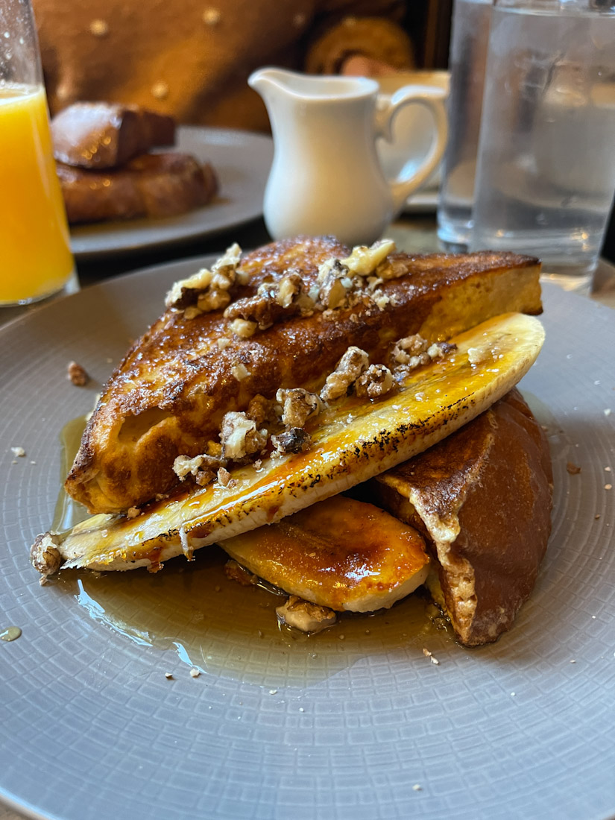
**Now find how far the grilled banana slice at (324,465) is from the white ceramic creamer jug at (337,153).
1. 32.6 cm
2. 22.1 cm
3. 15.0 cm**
2

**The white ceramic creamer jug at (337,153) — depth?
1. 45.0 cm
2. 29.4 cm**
1

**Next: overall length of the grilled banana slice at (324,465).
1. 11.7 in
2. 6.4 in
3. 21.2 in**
2

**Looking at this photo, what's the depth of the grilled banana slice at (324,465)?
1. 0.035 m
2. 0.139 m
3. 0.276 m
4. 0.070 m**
3

